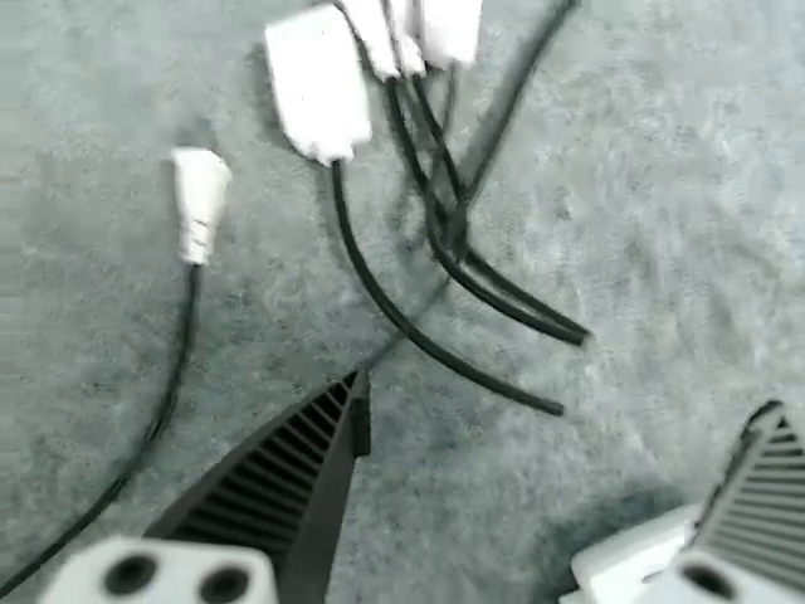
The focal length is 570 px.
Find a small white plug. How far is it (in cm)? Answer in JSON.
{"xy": [199, 203], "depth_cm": 19.7}
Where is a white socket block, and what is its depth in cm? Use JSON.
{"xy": [317, 82], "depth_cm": 19.9}
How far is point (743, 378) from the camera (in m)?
0.177
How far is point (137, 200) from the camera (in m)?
0.215
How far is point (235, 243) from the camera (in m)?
0.206
